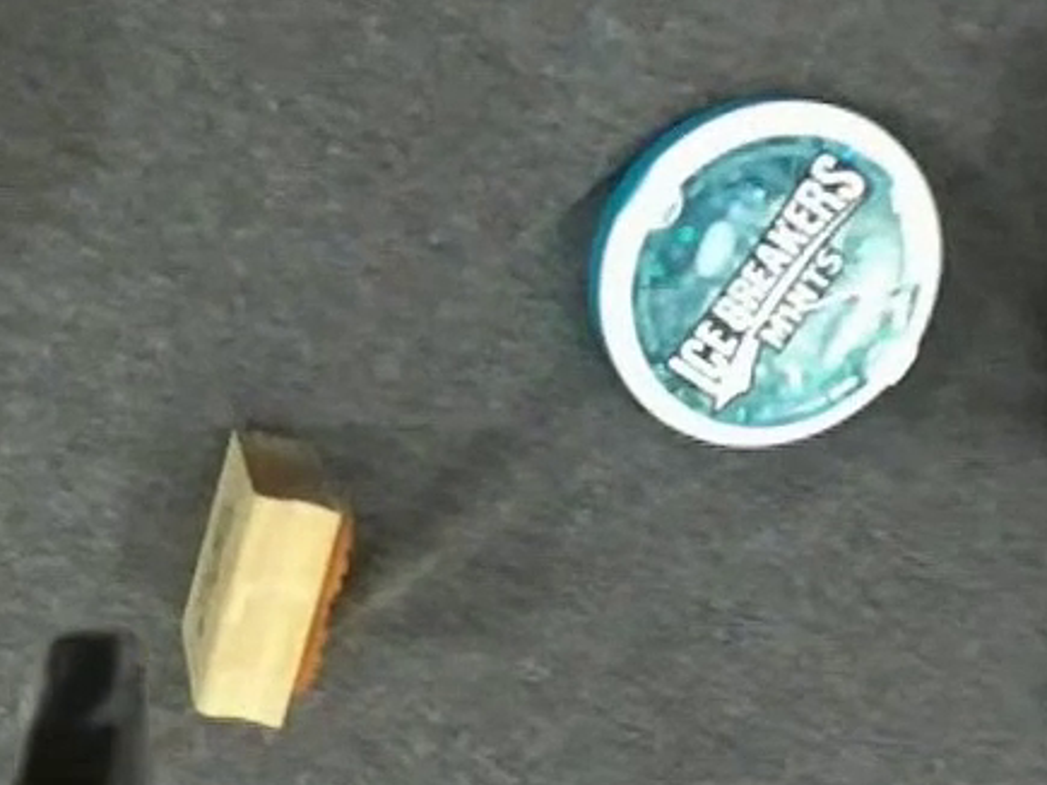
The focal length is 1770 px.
distance camera the small light-wood block at (x=275, y=523)
A) 62.5 centimetres
B) 36.5 centimetres
C) 107.1 centimetres
Answer:
B)
How distant is the round mint tin at (x=769, y=251) from the small light-wood block at (x=275, y=523)?
A) 18.9 centimetres
B) 12.6 centimetres
Answer:
B)
I'm about to grab the round mint tin at (x=769, y=251). How wide is it?
A) 53.5 centimetres
B) 28.3 centimetres
C) 7.9 centimetres
D) 14.9 centimetres
Answer:
C)
